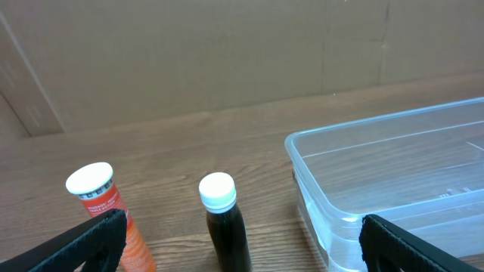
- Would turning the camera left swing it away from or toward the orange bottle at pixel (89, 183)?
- Toward.
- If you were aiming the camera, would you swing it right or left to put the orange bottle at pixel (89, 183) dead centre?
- Left.
